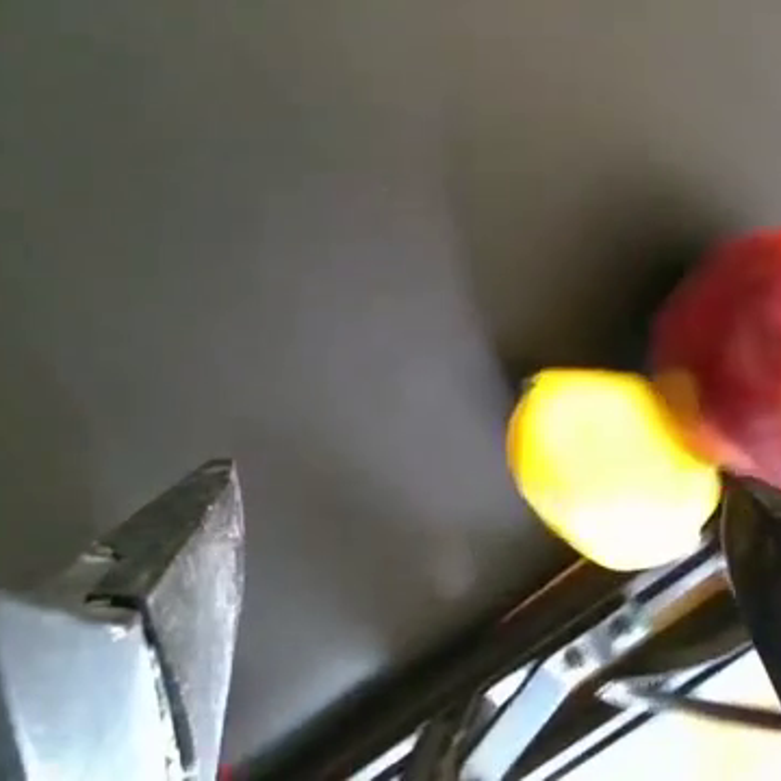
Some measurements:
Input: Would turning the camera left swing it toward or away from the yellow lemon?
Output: Away from
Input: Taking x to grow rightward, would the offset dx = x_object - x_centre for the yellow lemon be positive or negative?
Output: Positive
